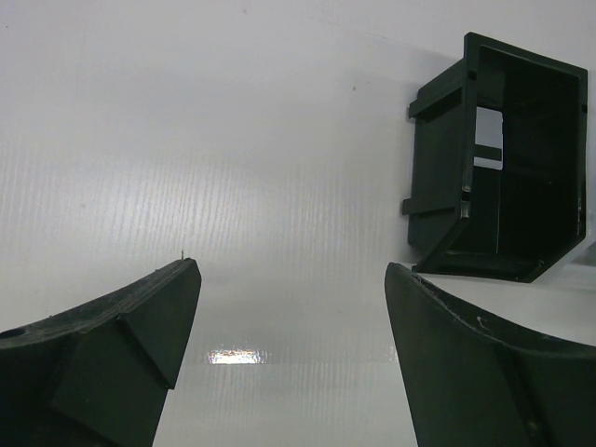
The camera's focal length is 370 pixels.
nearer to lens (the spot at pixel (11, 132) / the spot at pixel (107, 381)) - the spot at pixel (107, 381)
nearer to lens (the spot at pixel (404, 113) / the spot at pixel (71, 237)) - the spot at pixel (71, 237)
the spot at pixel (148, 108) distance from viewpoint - 10.7 inches
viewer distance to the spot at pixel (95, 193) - 10.2 inches
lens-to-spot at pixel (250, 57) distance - 11.6 inches
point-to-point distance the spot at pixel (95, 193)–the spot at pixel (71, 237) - 1.4 inches
